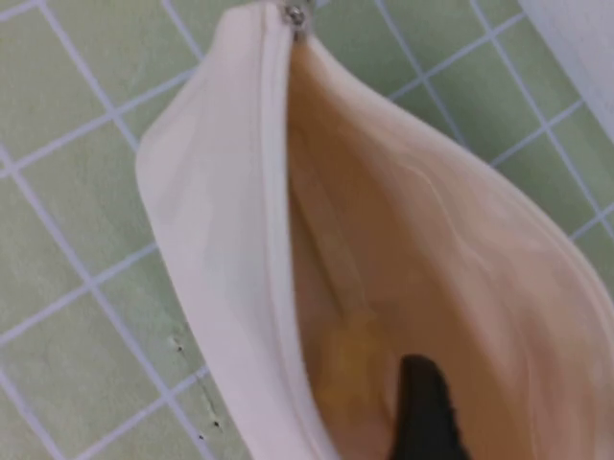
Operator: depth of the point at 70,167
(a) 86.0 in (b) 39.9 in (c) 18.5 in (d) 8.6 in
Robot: (d) 8.6 in
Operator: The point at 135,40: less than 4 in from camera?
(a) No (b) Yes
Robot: (a) No
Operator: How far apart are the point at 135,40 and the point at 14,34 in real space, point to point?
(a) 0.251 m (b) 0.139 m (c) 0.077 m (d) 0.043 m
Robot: (d) 0.043 m
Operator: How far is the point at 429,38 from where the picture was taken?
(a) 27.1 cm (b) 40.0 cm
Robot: (a) 27.1 cm
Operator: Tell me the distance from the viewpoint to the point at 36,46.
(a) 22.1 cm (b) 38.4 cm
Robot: (a) 22.1 cm
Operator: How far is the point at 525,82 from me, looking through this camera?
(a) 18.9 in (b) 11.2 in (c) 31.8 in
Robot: (b) 11.2 in
